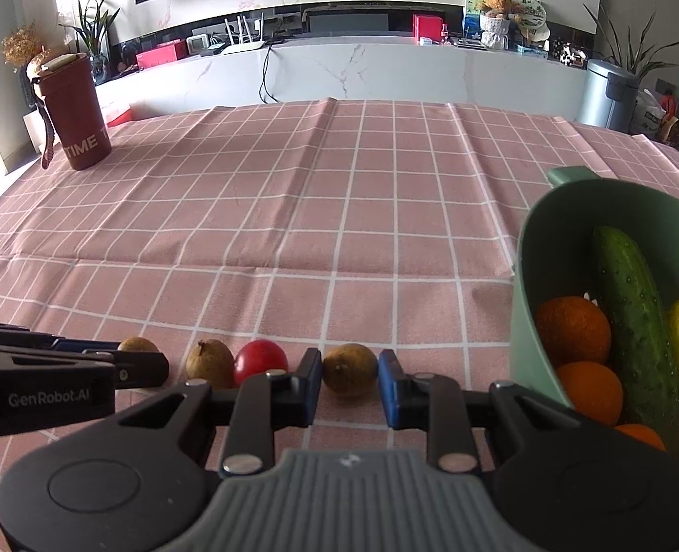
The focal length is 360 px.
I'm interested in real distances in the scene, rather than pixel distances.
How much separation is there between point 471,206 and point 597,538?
277 millimetres

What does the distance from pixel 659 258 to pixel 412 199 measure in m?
0.198

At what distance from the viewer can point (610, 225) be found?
168 millimetres

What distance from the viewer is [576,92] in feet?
4.386

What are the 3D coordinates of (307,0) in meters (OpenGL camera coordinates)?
(-0.170, 1.340, -1.414)

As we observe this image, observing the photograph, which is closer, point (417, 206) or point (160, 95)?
point (417, 206)

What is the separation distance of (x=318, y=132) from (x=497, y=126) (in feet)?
0.734

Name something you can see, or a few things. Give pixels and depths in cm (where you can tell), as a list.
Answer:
- dark green cucumber [634,318]: 13.4 cm
- outermost brown fruits [349,370]: 14.5 cm
- green bowl [528,284]
- maroon bottle [74,110]: 35.6 cm
- pink tablecloth [308,216]: 28.1 cm

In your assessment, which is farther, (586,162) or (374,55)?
(374,55)

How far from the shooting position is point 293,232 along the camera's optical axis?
266mm

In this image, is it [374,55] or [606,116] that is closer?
[606,116]

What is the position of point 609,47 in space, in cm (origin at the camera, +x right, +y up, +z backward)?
(142.0, 121.1, -124.2)

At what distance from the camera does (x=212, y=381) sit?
0.166m

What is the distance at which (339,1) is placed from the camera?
55.53 inches

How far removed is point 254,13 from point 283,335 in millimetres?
1893

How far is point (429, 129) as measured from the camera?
39.3cm

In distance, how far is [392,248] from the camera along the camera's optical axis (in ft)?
0.814

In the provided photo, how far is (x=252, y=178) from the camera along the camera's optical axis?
1.095 ft
